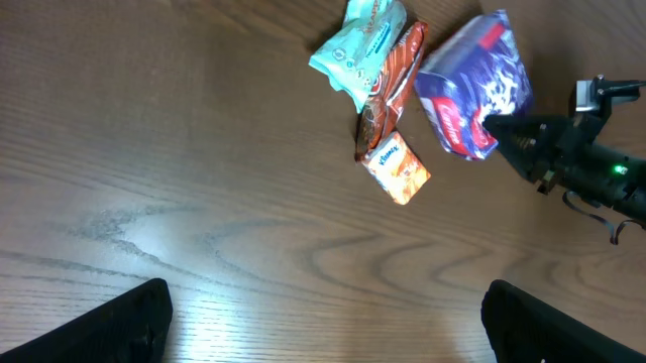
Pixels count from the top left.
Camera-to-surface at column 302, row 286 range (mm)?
387 mm
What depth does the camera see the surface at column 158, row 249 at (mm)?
326 mm
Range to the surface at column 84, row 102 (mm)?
288 mm
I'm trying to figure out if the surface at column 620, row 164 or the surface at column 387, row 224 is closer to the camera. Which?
the surface at column 620, row 164
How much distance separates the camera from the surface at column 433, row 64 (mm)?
356 mm
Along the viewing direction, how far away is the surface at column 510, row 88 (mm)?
381 mm
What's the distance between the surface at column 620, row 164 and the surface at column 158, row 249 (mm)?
461 mm
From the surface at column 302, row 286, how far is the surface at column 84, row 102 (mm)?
287 mm
